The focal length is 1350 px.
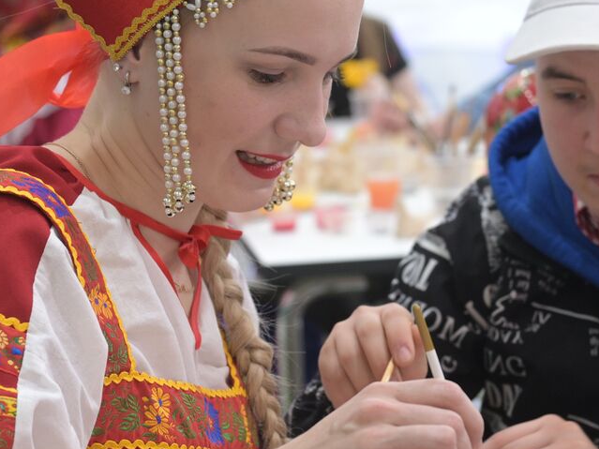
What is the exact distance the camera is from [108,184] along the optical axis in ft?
4.89

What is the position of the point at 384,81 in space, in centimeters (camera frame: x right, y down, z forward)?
(31, -52, 490)

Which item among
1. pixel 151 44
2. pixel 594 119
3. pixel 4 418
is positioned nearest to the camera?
pixel 4 418

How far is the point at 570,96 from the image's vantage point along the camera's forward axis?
1870 mm

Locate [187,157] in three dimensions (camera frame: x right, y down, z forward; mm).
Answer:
(-115, -70, 1421)

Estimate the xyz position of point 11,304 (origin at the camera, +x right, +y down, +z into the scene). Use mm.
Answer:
(-262, 73, 1258)

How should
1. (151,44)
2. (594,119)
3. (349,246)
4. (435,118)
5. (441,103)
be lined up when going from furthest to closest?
(441,103) → (435,118) → (349,246) → (594,119) → (151,44)

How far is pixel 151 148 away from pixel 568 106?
0.67m

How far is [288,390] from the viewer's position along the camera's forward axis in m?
1.90

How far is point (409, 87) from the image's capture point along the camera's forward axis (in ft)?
16.3

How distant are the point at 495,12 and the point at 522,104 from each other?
21.3 feet

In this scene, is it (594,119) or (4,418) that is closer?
(4,418)

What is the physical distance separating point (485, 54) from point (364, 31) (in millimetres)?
3450

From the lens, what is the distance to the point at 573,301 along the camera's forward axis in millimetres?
1970

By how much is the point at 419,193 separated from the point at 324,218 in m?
0.34

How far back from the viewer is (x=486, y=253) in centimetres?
203

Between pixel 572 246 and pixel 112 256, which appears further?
pixel 572 246

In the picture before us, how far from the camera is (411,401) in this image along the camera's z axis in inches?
46.8

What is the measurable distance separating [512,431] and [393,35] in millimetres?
4880

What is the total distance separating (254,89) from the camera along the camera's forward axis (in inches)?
55.2

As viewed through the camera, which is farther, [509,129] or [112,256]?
[509,129]

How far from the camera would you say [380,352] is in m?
1.58

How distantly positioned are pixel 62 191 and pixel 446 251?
0.80 m
